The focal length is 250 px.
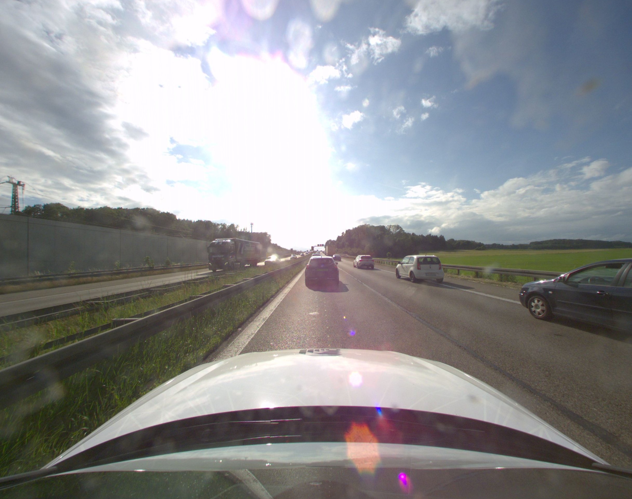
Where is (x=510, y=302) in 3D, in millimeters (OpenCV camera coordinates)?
(5957, 1614, 7686)

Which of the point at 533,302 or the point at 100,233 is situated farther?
the point at 100,233

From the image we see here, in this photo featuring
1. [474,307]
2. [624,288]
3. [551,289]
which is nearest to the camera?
[624,288]

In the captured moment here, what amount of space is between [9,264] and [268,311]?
2715 centimetres

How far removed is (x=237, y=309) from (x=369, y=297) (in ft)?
16.1

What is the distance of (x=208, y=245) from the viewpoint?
57628mm

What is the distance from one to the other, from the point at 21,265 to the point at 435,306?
104 feet

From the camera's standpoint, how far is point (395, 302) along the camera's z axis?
7919 millimetres

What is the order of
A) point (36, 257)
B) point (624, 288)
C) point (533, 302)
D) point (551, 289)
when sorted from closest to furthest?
point (624, 288) < point (551, 289) < point (533, 302) < point (36, 257)

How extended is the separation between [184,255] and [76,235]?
21.1 m

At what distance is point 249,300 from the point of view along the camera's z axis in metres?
7.31

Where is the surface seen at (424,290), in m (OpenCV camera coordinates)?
(4.51, 1.68, 10.45)

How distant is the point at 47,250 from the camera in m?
23.4

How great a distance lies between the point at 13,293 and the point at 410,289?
2283 centimetres

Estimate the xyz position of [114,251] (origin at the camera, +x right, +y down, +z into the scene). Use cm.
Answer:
(-2480, 19, 3107)

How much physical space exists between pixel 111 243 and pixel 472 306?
37.6m

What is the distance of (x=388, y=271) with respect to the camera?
22.5m

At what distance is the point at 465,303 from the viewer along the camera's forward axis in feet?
24.8

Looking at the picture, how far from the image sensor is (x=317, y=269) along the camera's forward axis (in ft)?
40.9

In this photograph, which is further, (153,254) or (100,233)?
(153,254)

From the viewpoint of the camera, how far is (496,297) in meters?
8.73

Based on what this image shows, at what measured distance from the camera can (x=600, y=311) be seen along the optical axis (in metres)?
4.49

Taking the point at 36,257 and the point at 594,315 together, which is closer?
the point at 594,315
